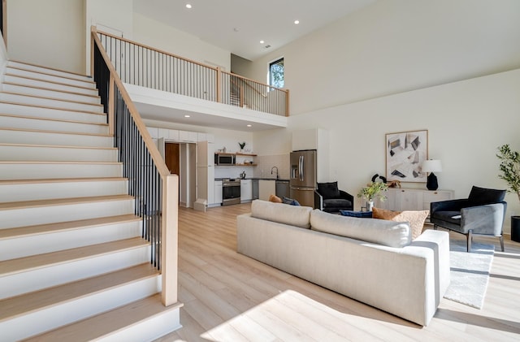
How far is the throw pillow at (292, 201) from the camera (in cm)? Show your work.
Endpoints: (281, 199), (299, 203)
True span ≈ 26.4 cm
Apparent span = √((299 − 281)² + (203 − 199)²) = 18 px
Focal length ≈ 240 px
Distance from the camera = focal length × true span / apparent span = 240 × 26.4 / 18 = 352.0 cm
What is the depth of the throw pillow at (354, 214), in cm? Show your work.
Endpoints: (339, 213), (372, 214)
True span ≈ 35.7 cm
Apparent span = √((372 − 339)² + (214 − 213)²) = 33 px
Distance from the camera = focal length × true span / apparent span = 240 × 35.7 / 33 = 259.6 cm
